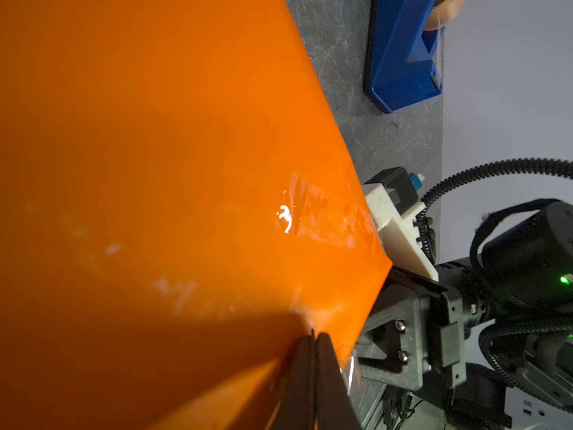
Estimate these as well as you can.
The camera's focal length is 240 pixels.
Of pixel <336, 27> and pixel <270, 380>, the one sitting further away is pixel <336, 27>.
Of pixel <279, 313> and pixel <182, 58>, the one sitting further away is pixel <279, 313>.
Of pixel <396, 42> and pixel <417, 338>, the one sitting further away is pixel <396, 42>.
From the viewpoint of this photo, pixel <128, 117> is 4.7 cm away.
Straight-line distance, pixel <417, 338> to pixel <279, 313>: 12.8 cm.
